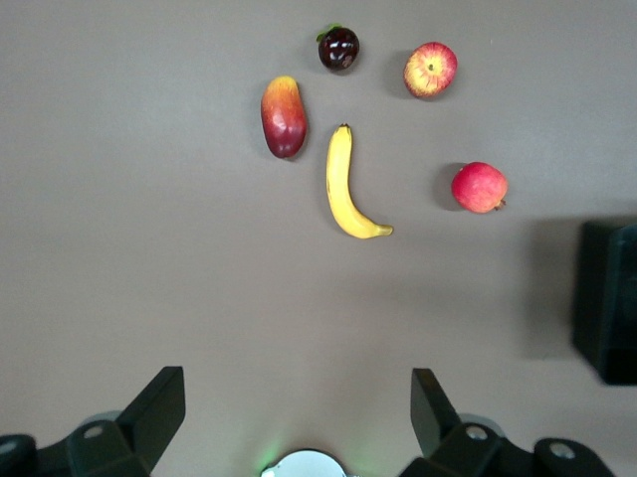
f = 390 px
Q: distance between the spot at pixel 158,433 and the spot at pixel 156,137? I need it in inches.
24.0 inches
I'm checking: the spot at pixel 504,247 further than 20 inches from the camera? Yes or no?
yes
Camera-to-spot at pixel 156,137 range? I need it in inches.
25.3 inches
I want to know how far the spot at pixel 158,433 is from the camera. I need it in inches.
5.1 inches
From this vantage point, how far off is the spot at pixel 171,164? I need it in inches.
25.6 inches
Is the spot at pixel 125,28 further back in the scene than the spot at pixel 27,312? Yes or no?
no
